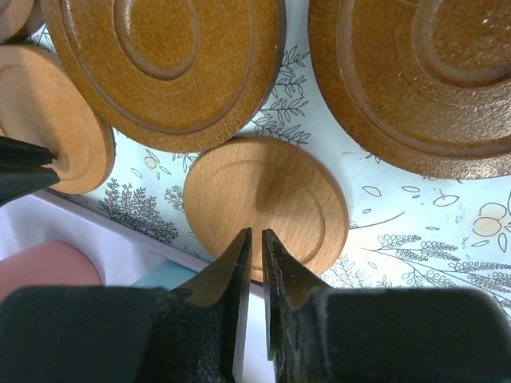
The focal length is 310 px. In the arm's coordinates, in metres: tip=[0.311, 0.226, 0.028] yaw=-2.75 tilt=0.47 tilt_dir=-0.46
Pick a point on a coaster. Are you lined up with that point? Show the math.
Coaster: at (259, 183)
Where the gripper would land: (266, 216)
Gap right in the image ≈ -0.003 m
Gap up in the image ≈ 0.019 m
Image right, in the arm's axes = (cos(yaw), sin(yaw)) = (cos(-2.75), sin(-2.75)) = (-0.924, -0.382)
Image up, in the arm's axes = (-sin(yaw), cos(yaw)) = (0.382, -0.924)
Move = gap right · image right + gap up · image up = -0.003 · (-0.924, -0.382) + 0.019 · (0.382, -0.924) = (0.010, -0.016) m
New position = tip + move = (0.311, 0.226) + (0.010, -0.016) = (0.321, 0.210) m
Length of the move = √(0.010² + (-0.016)²) = 0.019 m
Lined up (within 0.02 m)? 0.019 < 0.02, so yes
